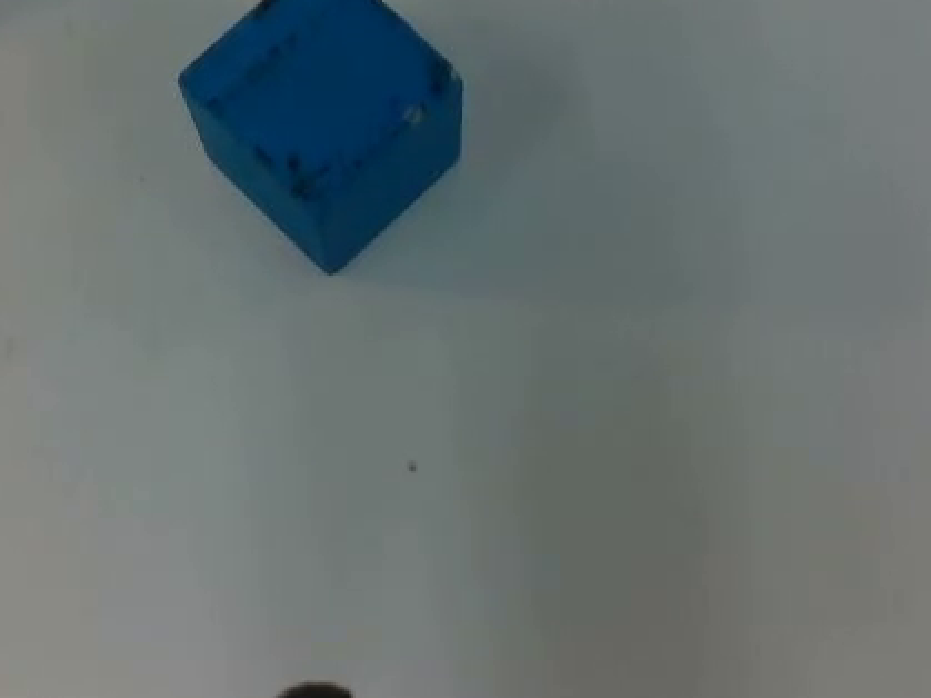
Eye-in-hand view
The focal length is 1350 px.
Side to side, the width of the blue block is about 6.5 cm.
